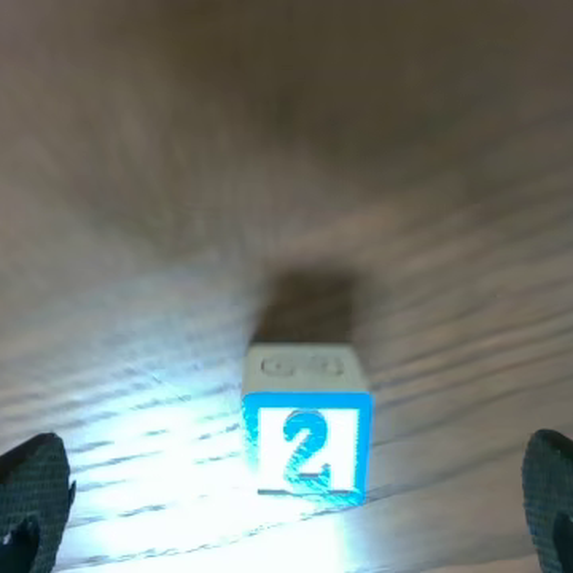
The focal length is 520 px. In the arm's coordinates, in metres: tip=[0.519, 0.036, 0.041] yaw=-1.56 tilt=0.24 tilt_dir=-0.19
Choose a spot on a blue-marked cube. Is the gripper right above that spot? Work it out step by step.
Blue-marked cube: pixel (309, 405)
Spot straight below the gripper: (283, 424)
Error right in the image ≈ 0.006 m
Error up in the image ≈ 0.005 m
Image right, in the arm's axes = (cos(yaw), sin(yaw)) = (cos(-1.56), sin(-1.56)) = (0.011, -1.000)
Image up, in the arm's axes = (-sin(yaw), cos(yaw)) = (1.000, 0.011)
Move = error right × image right + error up × image up = 0.006 × (0.011, -1.000) + 0.005 × (1.000, 0.011) = (0.005, -0.006) m
Goal = tip + move = (0.519, 0.036) + (0.005, -0.006) = (0.524, 0.030) m
Distance to move = √(0.005² + (-0.006)²) = 0.008 m
Lined up (within 0.02 m)? 0.008 < 0.02, so yes
